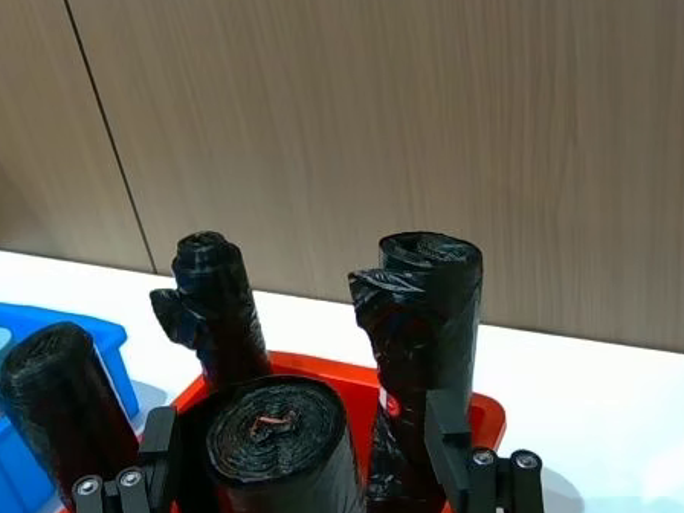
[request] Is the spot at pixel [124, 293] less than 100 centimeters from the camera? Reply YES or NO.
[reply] YES.
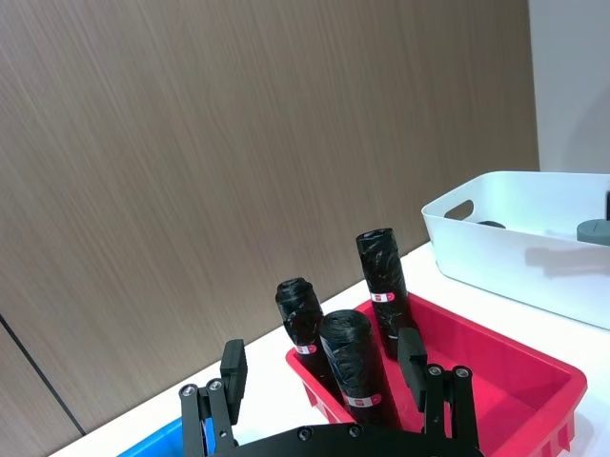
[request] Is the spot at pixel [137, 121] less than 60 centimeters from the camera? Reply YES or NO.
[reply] YES.
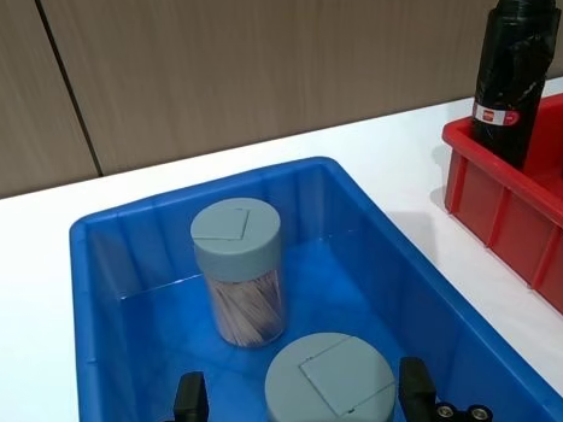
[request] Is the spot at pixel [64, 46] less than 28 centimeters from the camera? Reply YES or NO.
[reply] NO.
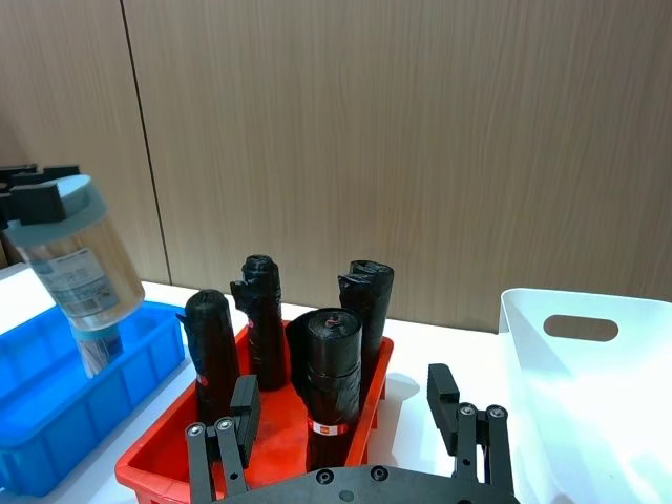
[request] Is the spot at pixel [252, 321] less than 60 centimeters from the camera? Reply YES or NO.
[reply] YES.
